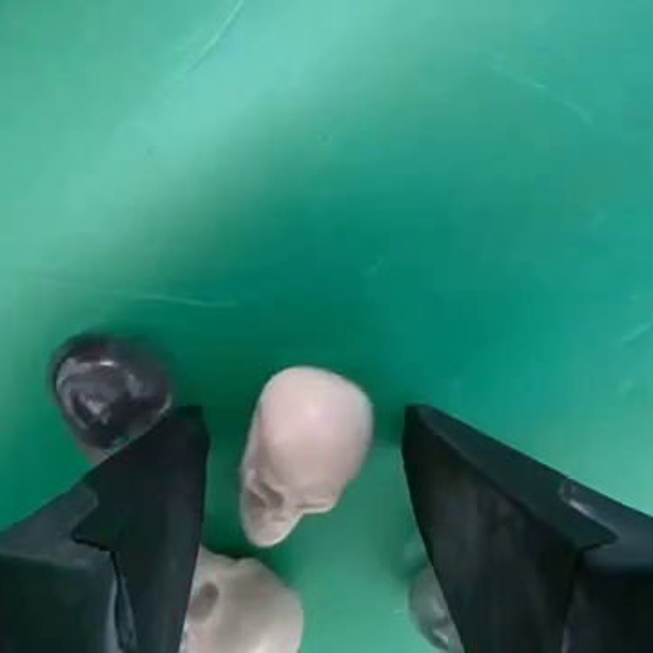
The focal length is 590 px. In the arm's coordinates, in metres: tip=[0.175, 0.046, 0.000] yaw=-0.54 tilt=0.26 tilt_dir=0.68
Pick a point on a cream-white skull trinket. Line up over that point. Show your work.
Cream-white skull trinket: at (307, 450)
Going straight down, the gripper lands at: (304, 434)
Gap right in the image ≈ -0.002 m
Gap up in the image ≈ 0.002 m
Image right, in the arm's axes = (cos(yaw), sin(yaw)) = (cos(-0.54), sin(-0.54)) = (0.858, -0.514)
Image up, in the arm's axes = (-sin(yaw), cos(yaw)) = (0.514, 0.858)
Move = gap right · image right + gap up · image up = -0.002 · (0.858, -0.514) + 0.002 · (0.514, 0.858) = (-0.001, 0.003) m
New position = tip + move = (0.175, 0.046) + (-0.001, 0.003) = (0.174, 0.049) m
Distance to move = √((-0.001)² + 0.003²) = 0.003 m
Lined up before moving (within 0.02 m)? 0.003 < 0.02, so yes
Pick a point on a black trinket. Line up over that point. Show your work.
Black trinket: at (106, 385)
Going straight down, the gripper lands at: (304, 434)
Gap right in the image ≈ -0.035 m
Gap up in the image ≈ 0.012 m
Image right, in the arm's axes = (cos(yaw), sin(yaw)) = (cos(-0.54), sin(-0.54)) = (0.858, -0.514)
Image up, in the arm's axes = (-sin(yaw), cos(yaw)) = (0.514, 0.858)
Move = gap right · image right + gap up · image up = -0.035 · (0.858, -0.514) + 0.012 · (0.514, 0.858) = (-0.024, 0.028) m
New position = tip + move = (0.175, 0.046) + (-0.024, 0.028) = (0.151, 0.074) m
Distance to move = √((-0.024)² + 0.028²) = 0.037 m
Lined up before moving (within 0.02 m)? 0.037 ≥ 0.02, so no
